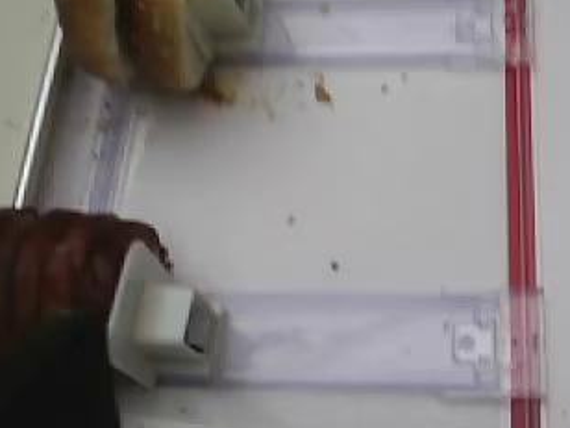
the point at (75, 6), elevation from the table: 8 centimeters
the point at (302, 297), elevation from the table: 0 centimeters
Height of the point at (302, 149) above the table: 0 centimeters
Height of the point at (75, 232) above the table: 6 centimeters
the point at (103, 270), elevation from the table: 6 centimeters
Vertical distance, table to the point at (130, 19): 7 centimeters
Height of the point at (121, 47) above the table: 6 centimeters
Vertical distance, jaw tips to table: 20 centimeters
